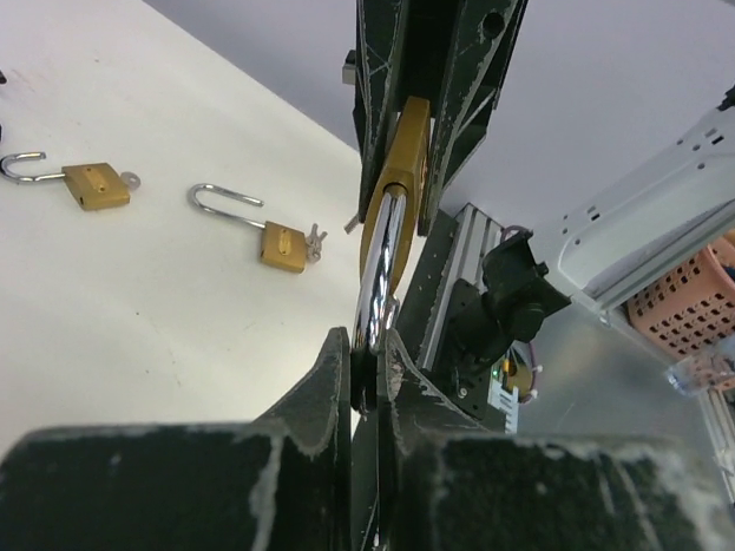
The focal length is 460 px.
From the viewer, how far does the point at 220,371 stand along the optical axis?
0.379 m

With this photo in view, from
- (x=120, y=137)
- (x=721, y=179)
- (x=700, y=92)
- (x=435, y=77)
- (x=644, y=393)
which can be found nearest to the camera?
(x=435, y=77)

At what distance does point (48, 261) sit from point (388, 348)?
1.169 feet

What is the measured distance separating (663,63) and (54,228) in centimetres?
72.0

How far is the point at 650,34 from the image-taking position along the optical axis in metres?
0.576

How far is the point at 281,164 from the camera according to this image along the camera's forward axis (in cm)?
59.5

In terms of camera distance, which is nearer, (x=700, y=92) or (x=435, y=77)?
(x=435, y=77)

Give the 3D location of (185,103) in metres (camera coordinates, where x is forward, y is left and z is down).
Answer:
(0.575, 0.227, -0.215)

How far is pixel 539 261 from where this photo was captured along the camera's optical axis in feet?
1.445

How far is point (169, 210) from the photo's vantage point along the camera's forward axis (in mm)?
456

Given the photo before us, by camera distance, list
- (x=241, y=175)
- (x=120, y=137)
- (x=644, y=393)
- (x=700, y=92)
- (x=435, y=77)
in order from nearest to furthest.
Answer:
(x=435, y=77), (x=120, y=137), (x=241, y=175), (x=700, y=92), (x=644, y=393)

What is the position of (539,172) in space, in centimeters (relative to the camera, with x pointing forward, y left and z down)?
(72.6, -27.4, -16.3)

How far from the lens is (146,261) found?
0.408 meters

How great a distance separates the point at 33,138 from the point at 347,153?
0.392 m

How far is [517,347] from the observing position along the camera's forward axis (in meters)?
0.599

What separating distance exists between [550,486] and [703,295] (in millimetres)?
862

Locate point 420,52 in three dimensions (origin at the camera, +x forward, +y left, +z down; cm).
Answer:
(20.5, -2.4, -10.0)

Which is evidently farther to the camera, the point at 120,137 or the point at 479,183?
the point at 479,183

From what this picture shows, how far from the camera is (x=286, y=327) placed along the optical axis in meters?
0.441

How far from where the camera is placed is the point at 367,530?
367 mm

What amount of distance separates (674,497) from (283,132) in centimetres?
66.3

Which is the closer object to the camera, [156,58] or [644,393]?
[156,58]

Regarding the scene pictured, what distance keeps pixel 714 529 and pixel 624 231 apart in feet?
1.395
